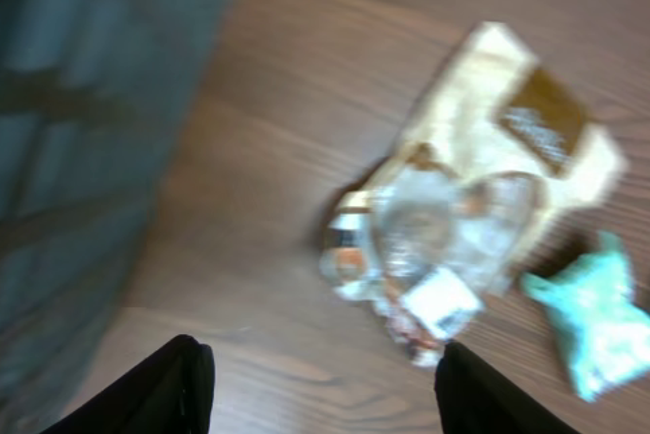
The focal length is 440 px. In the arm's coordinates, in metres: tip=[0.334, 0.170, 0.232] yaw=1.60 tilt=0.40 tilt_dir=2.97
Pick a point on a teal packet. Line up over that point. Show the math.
Teal packet: at (612, 344)
Going straight down, the gripper lands at: (293, 229)
Offset right in the picture ≈ 0.244 m
Offset up in the picture ≈ -0.086 m
Picture right, in the arm's axes = (cos(yaw), sin(yaw)) = (cos(1.60), sin(1.60)) = (-0.029, 1.000)
Picture up, in the arm's axes = (-sin(yaw), cos(yaw)) = (-1.000, -0.029)
Move = offset right × picture right + offset up × picture up = 0.244 × (-0.029, 1.000) + (-0.086) × (-1.000, -0.029) = (0.079, 0.246) m
Target = tip + move = (0.334, 0.170) + (0.079, 0.246) = (0.413, 0.416) m
Length of the move = √(0.079² + 0.246²) = 0.258 m
Lined up before the move (within 0.02 m)? 0.258 ≥ 0.02, so no
